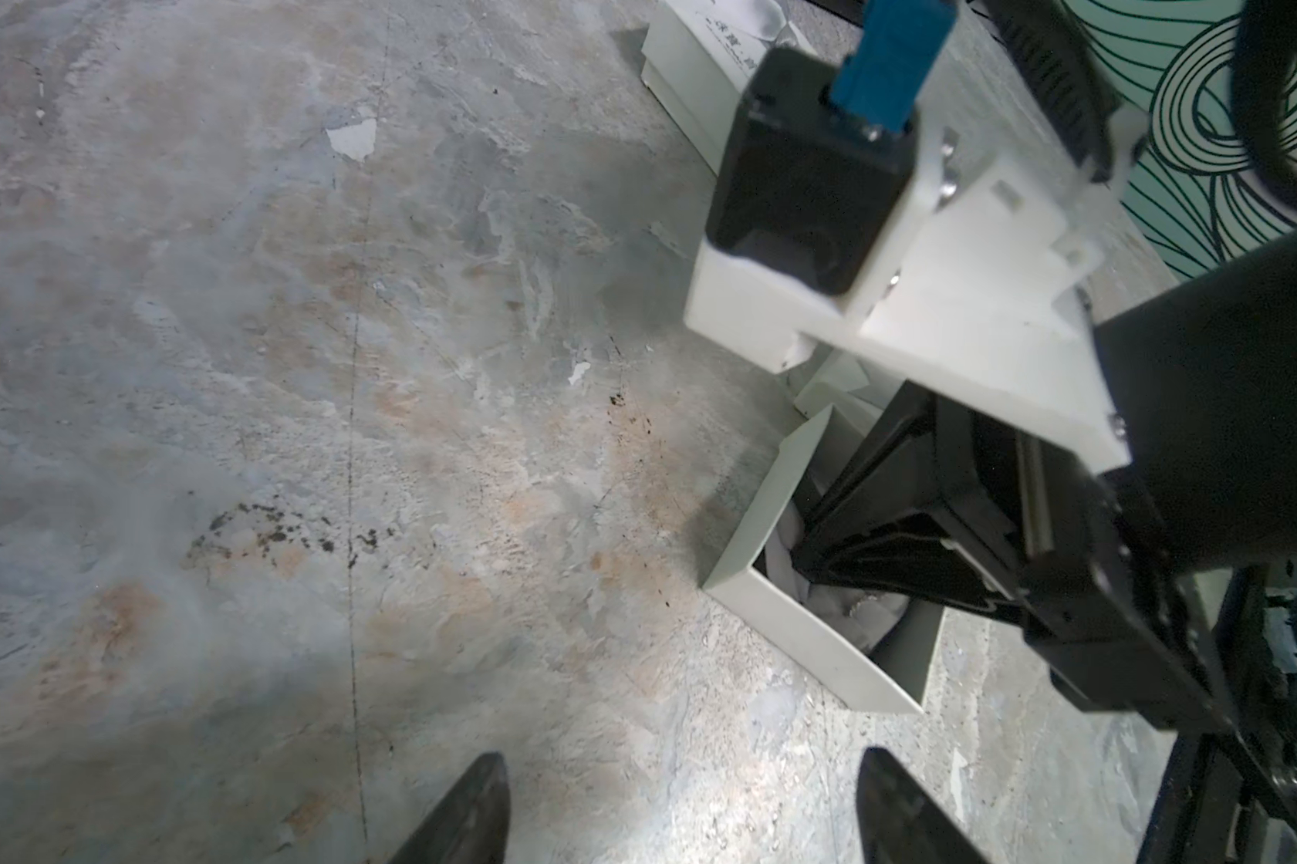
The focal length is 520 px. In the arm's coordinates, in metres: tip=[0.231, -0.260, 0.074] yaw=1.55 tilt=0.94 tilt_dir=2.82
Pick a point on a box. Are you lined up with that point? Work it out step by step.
Box: at (879, 683)
Spot straight below the gripper: (597, 746)
Offset right in the picture: about 0.086 m
Offset up in the picture: about 0.016 m
Picture right, in the arm's axes = (cos(yaw), sin(yaw)) = (cos(1.55), sin(1.55)) = (0.021, 1.000)
Picture up, in the arm's axes = (-sin(yaw), cos(yaw)) = (-1.000, 0.021)
Move = offset right * picture right + offset up * picture up = 0.086 * (0.021, 1.000) + 0.016 * (-1.000, 0.021) = (-0.014, 0.086) m
Goal = tip + move = (0.231, -0.260) + (-0.014, 0.086) = (0.217, -0.174) m
Distance to move = sqrt((-0.014)^2 + 0.086^2) = 0.087 m
Lined up (within 0.02 m)? 0.087 >= 0.02, so no
